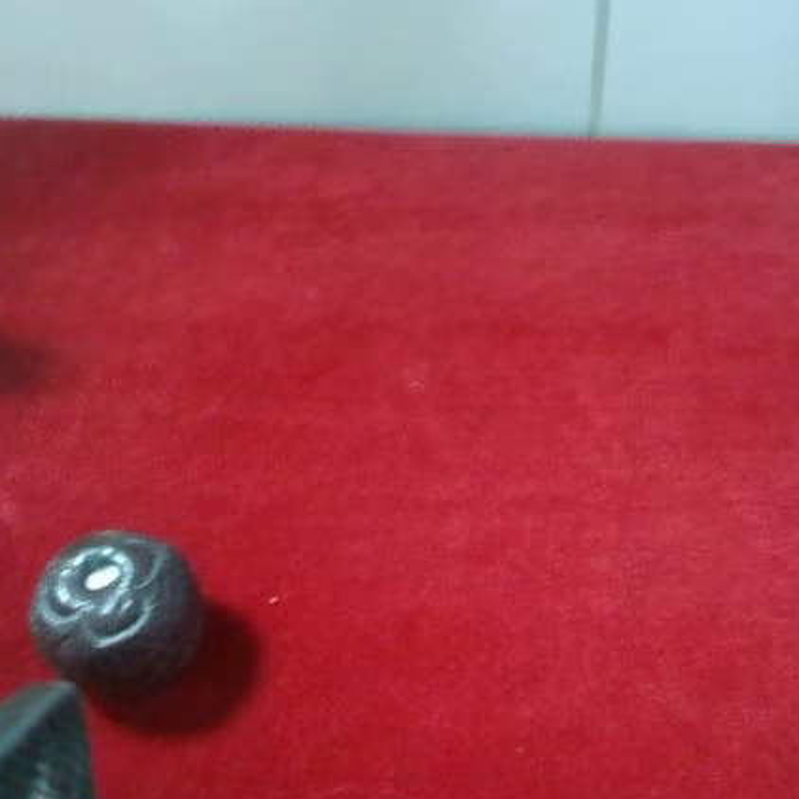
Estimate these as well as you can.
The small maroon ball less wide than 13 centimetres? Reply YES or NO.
YES.
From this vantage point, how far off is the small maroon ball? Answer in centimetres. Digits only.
39.8
